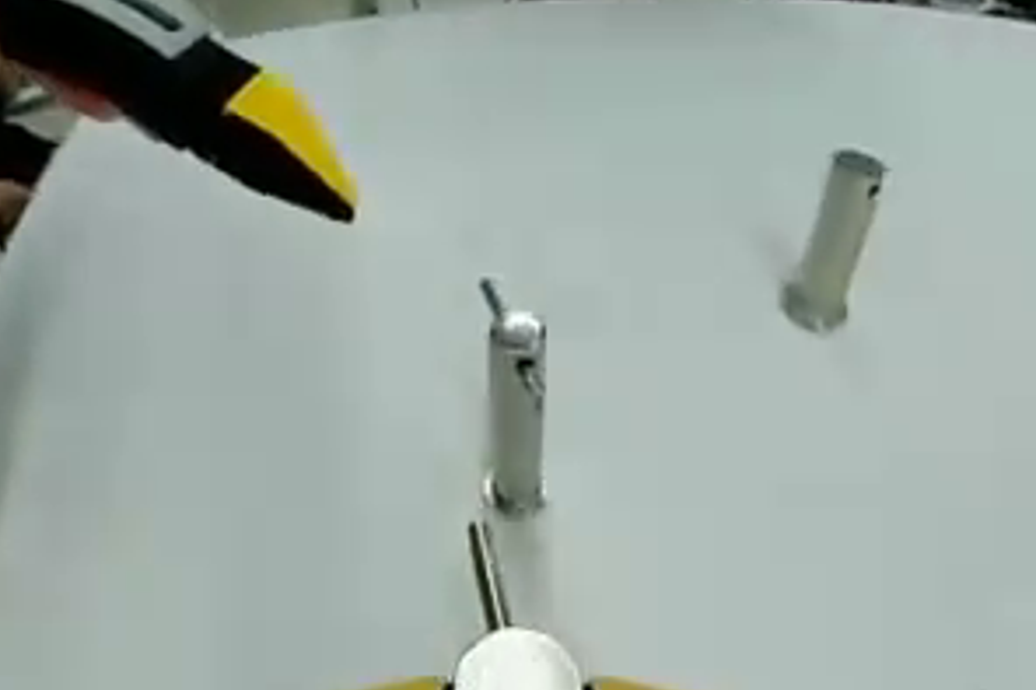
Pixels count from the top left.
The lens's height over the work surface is 17.5 centimeters.
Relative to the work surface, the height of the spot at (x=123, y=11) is 12.4 centimeters.
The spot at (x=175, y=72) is 10.7 centimeters above the work surface.
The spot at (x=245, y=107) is 9.5 centimeters above the work surface.
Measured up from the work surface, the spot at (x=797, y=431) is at 0.0 centimeters.
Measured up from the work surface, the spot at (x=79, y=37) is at 12.0 centimeters.
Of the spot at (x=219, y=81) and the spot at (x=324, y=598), the spot at (x=324, y=598) is lower.
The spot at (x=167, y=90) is 10.3 centimeters above the work surface.
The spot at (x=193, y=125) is 9.3 centimeters above the work surface.
